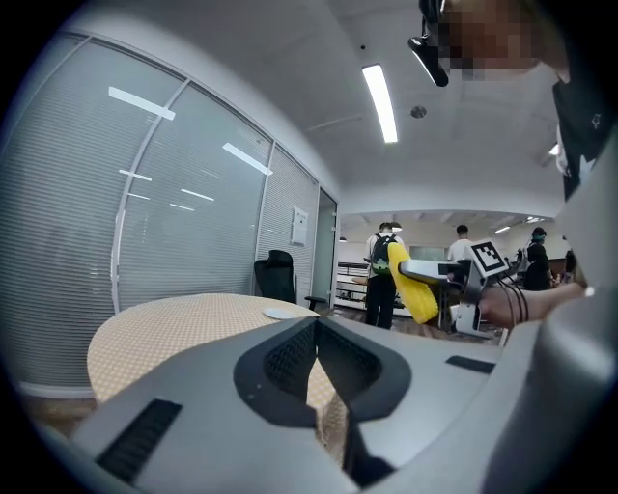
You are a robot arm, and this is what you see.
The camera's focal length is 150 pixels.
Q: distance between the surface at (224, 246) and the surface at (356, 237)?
3.08 meters

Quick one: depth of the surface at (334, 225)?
3.21 meters

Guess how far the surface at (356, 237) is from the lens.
3.55 meters

